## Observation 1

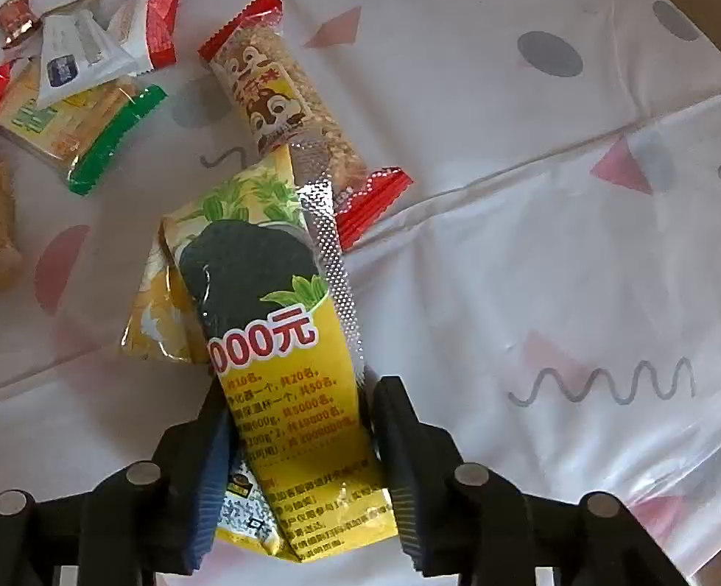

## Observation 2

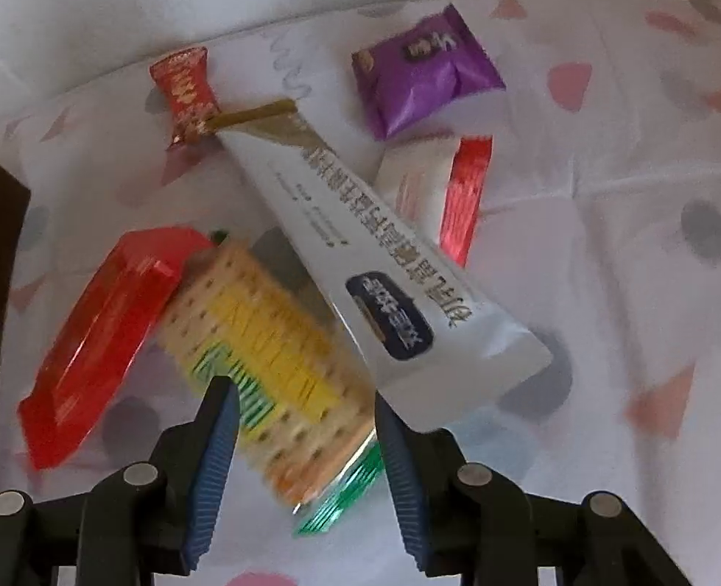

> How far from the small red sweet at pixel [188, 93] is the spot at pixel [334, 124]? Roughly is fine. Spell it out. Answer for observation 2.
Eight centimetres.
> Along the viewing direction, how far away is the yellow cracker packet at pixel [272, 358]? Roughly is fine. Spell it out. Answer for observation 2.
Thirteen centimetres.
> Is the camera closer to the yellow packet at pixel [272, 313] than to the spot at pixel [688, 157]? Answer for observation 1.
Yes.
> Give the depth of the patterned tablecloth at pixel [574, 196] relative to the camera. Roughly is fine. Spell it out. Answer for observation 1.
Fifteen centimetres.
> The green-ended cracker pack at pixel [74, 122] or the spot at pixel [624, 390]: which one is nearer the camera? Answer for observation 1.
The spot at pixel [624, 390].
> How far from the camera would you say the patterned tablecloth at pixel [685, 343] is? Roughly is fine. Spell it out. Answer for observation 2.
Thirteen centimetres.
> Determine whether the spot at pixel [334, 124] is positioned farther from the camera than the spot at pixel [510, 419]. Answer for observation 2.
Yes.
